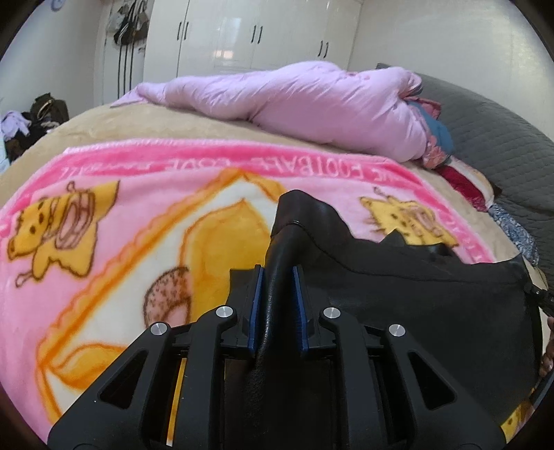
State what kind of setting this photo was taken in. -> It was taken in a bedroom, over a bed.
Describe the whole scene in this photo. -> A black gripper holds up a piece of dark fabric in front of a bed, with part of another gripper at the right edge holding the fabric too. The bed has a pink blanket with yellow cartoon figures on it, and a pale pink quilt is bundled up behind that. White cabinet doors and a grey padded headboard are in the background.
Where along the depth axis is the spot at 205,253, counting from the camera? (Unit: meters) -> 0.209 meters
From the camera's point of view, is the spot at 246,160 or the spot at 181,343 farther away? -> the spot at 246,160
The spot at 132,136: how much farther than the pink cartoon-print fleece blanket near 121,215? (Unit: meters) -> 0.258 meters
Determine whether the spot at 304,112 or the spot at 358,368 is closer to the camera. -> the spot at 358,368
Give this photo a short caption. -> Grippers holding dark fabric over a bed
